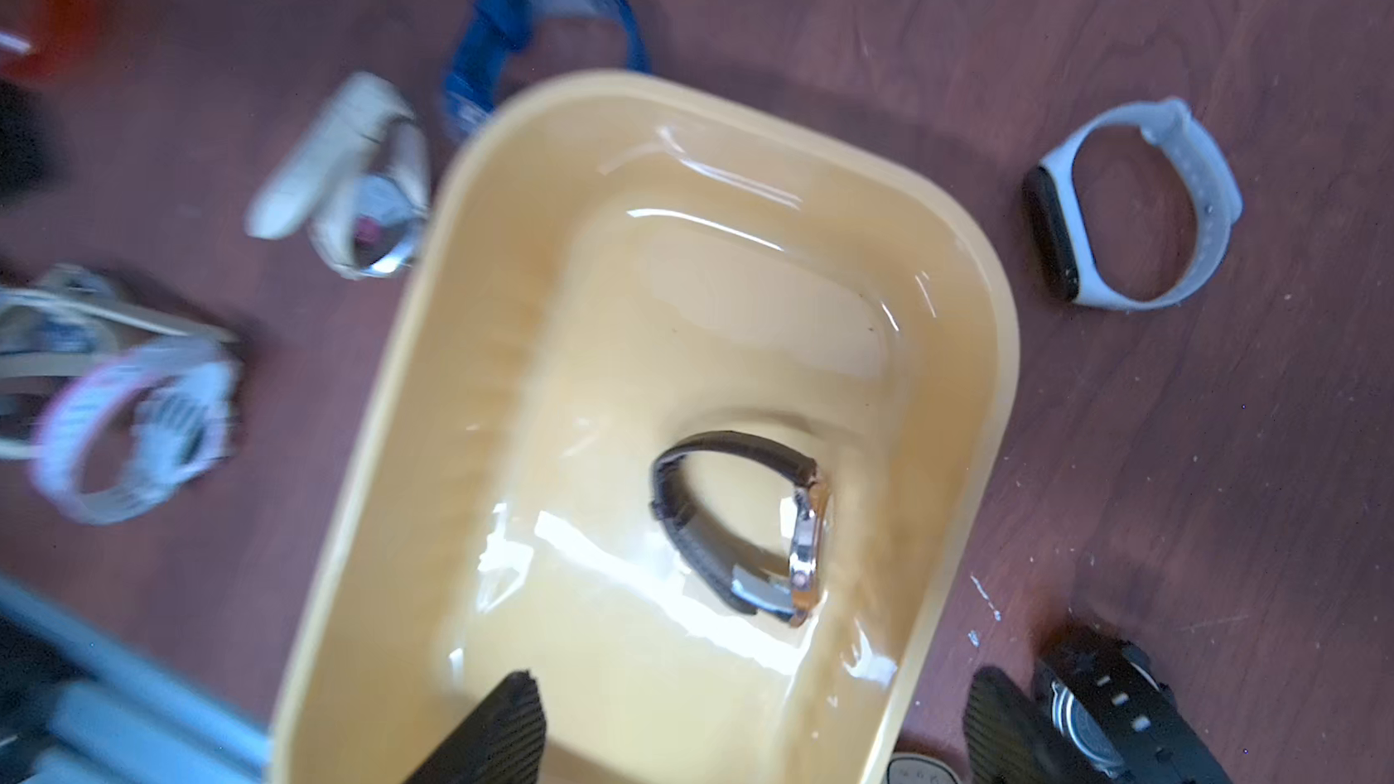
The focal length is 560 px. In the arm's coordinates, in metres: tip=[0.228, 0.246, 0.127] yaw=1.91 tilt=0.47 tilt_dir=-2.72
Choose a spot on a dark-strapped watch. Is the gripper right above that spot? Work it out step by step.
Dark-strapped watch: at (726, 560)
Going straight down, the gripper lands at: (773, 536)
Error right in the image: about -0.017 m
Error up in the image: about -0.005 m
Image right, in the arm's axes = (cos(yaw), sin(yaw)) = (cos(1.91), sin(1.91)) = (-0.333, 0.943)
Image up, in the arm's axes = (-sin(yaw), cos(yaw)) = (-0.943, -0.333)
Move = error right * image right + error up * image up = -0.017 * (-0.333, 0.943) + (-0.005) * (-0.943, -0.333) = (0.010, -0.014) m
New position = tip + move = (0.228, 0.246) + (0.010, -0.014) = (0.238, 0.232) m
Distance to move = sqrt(0.010^2 + (-0.014)^2) = 0.017 m
Lined up (within 0.02 m)? 0.017 < 0.02, so yes
